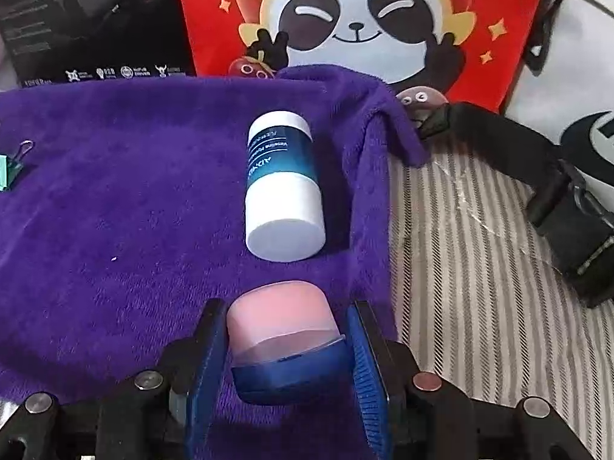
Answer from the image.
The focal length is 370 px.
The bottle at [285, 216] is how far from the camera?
Around 15.5 centimeters.
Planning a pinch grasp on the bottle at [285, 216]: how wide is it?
Around 3.3 centimeters.
